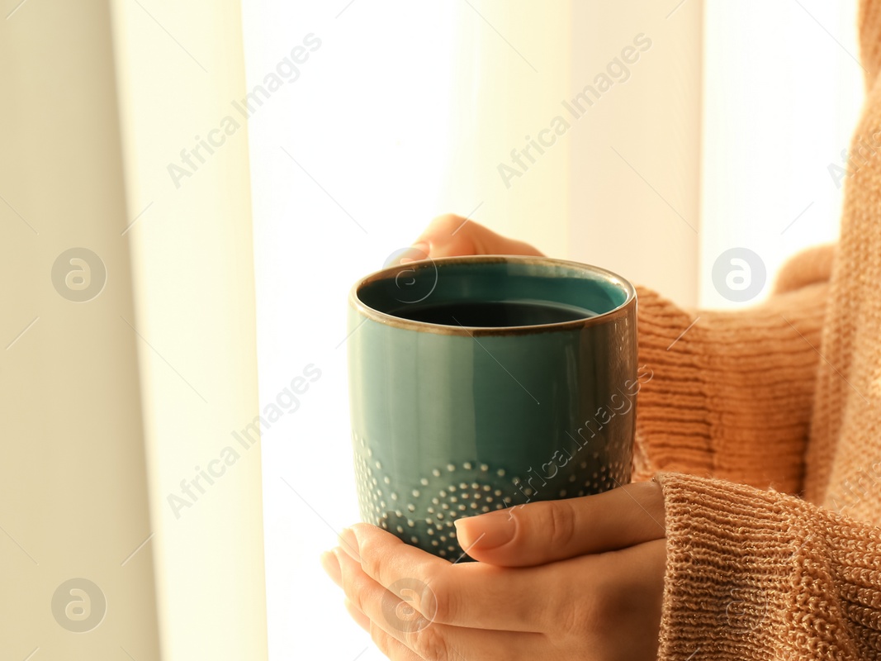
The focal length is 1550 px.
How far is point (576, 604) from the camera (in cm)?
48.0
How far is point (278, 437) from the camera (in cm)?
65.1
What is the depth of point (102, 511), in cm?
57.1
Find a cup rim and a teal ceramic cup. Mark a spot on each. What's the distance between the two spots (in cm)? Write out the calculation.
Cup rim: pixel (492, 330), depth ≈ 44.2 cm
Teal ceramic cup: pixel (488, 389), depth ≈ 44.8 cm
Gap in the image plane ≈ 1.6 cm
Depth gap = 44.8 - 44.2 = 0.6 cm
Total distance = √(gap in the image plane² + depth gap²) = √(1.6² + 0.6²) = 1.7 cm
